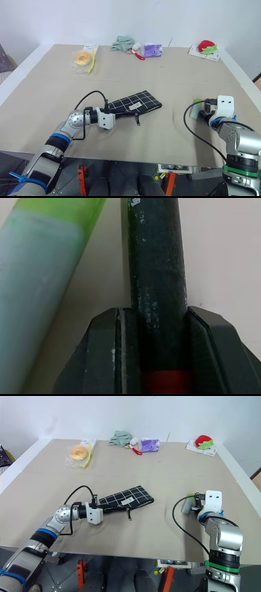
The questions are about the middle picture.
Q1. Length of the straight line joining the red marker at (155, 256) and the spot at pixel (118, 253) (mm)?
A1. 23 millimetres

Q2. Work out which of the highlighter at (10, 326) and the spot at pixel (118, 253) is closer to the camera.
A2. the highlighter at (10, 326)

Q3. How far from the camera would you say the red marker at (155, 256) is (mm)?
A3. 92 millimetres

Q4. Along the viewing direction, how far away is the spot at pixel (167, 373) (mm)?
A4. 81 millimetres

